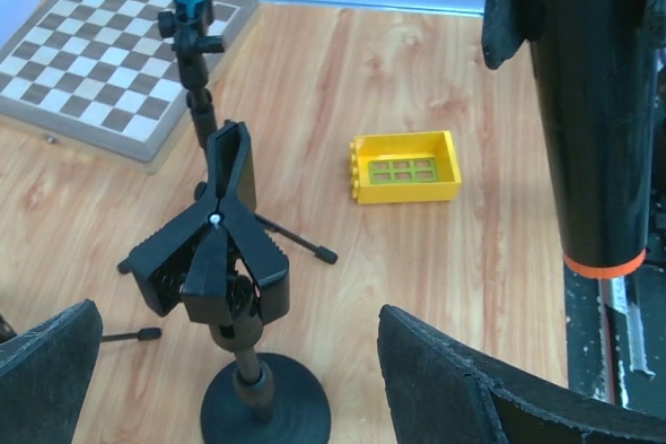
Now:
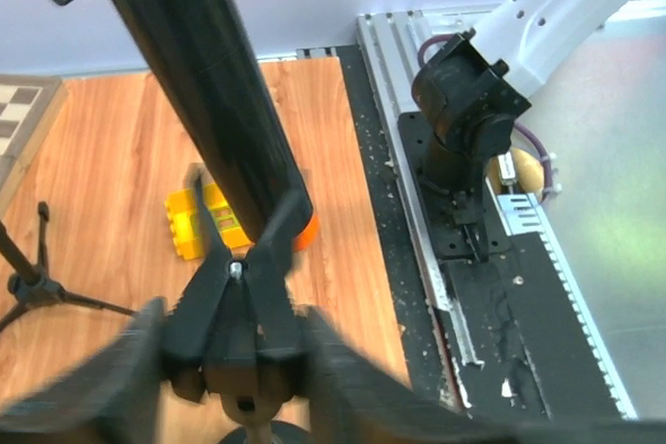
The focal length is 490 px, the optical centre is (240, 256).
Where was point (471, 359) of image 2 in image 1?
[640, 367]
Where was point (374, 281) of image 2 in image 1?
[547, 267]
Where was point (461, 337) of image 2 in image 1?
[633, 343]
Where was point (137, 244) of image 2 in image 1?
[311, 179]
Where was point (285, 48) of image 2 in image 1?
hidden
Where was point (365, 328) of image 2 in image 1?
[529, 310]
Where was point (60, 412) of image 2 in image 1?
on the gripper
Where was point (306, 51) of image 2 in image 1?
hidden
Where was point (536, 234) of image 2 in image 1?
out of view
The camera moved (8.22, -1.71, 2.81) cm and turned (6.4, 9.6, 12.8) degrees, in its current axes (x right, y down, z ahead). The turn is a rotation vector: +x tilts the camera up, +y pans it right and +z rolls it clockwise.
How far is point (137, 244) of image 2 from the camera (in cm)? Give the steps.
In image 1: (311, 179)
Lens distortion: small
With the camera's turn undone = (311, 179) rotated by (-6.4, -9.6, -12.8) degrees = (216, 230)
Parallax in x = 216 − 137 = 79 px
Pixels from centre = 216 − 240 = -24 px
Depth = (focal length × move right − pixels from centre × move ahead) ÷ parallax = (490 × 8.22 − (-24) × 2.81) ÷ 79 = (4027.8 − (-67.44)) ÷ 79 = 4095.24 ÷ 79 = 51.8 cm
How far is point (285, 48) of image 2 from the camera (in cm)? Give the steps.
In image 1: hidden, so can't triangulate
Depth by eye ≈ 72.9 cm
